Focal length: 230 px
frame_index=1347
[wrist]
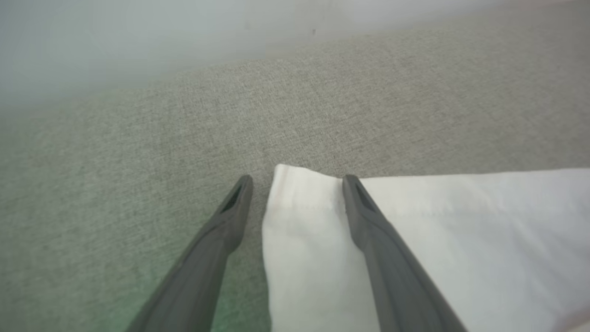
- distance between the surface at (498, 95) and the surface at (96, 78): 0.374 m
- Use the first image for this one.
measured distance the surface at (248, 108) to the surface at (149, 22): 0.183 m
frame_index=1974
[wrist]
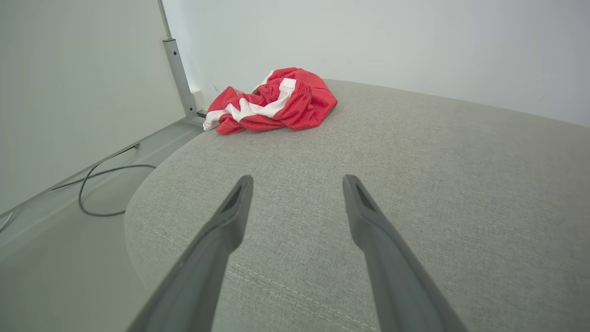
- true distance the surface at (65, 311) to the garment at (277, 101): 0.649 m
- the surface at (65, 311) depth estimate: 0.467 m
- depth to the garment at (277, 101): 0.306 m
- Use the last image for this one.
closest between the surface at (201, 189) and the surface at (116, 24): the surface at (201, 189)
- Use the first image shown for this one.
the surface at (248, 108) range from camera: 0.125 m
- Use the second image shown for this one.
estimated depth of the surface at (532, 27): 0.451 m
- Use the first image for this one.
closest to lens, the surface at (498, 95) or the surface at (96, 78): the surface at (498, 95)
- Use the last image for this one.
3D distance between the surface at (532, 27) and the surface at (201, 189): 0.740 m
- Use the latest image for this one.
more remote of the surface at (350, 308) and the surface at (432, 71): the surface at (432, 71)
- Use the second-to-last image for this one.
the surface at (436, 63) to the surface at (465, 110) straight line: 0.051 m
